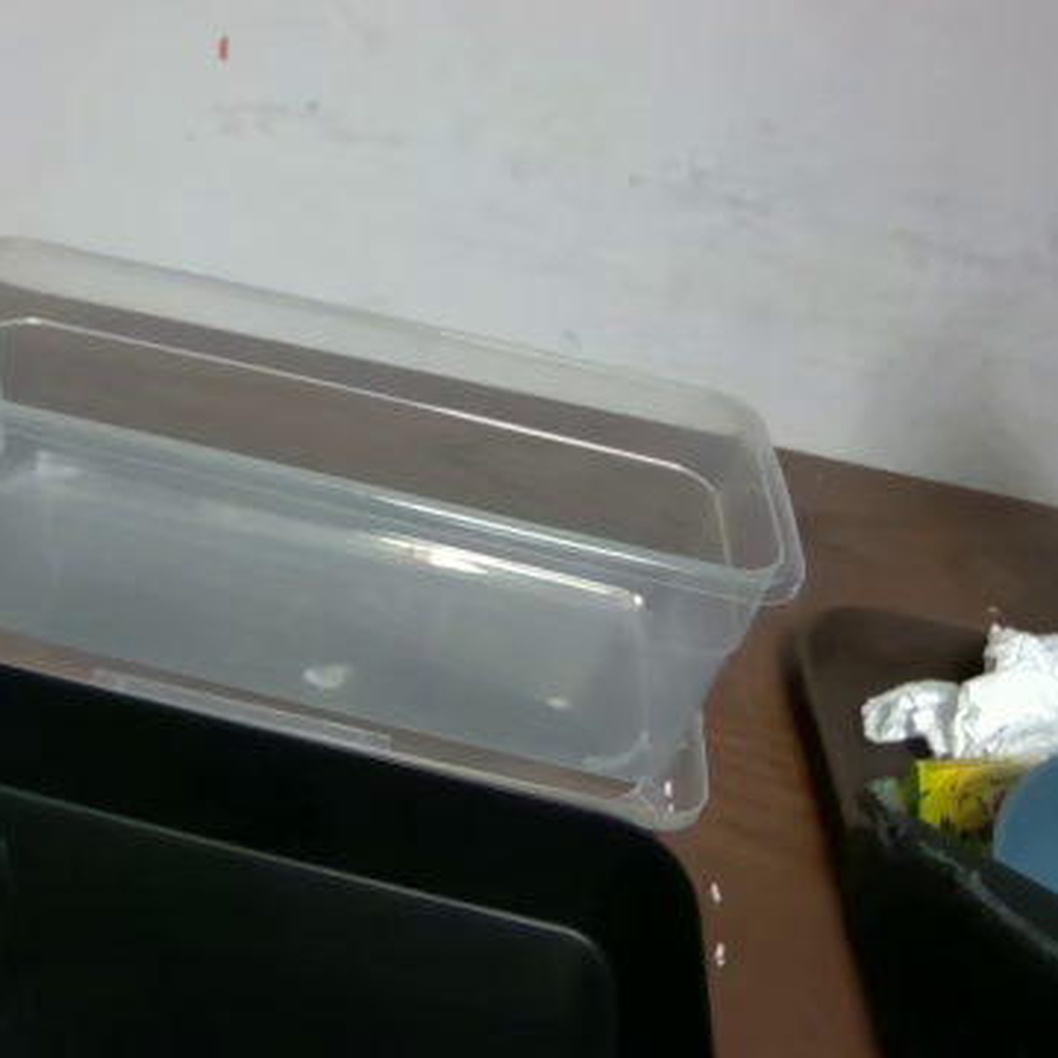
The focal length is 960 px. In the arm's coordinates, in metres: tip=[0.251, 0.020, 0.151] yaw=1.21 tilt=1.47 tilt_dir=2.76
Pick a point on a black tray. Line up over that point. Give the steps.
Black tray: at (289, 897)
Going straight down, the gripper lands: below the image
Gap right in the image: about -0.007 m
Gap up in the image: about 0.115 m
Image right, in the arm's axes = (cos(yaw), sin(yaw)) = (cos(1.21), sin(1.21)) = (0.353, 0.936)
Image up, in the arm's axes = (-sin(yaw), cos(yaw)) = (-0.936, 0.353)
Move = gap right * image right + gap up * image up = -0.007 * (0.353, 0.936) + 0.115 * (-0.936, 0.353) = (-0.110, 0.034) m
New position = tip + move = (0.251, 0.020) + (-0.110, 0.034) = (0.141, 0.054) m
Distance to move = sqrt((-0.110)^2 + 0.034^2) = 0.115 m
Lined up before the move (within 0.02 m)? 0.115 >= 0.02, so no
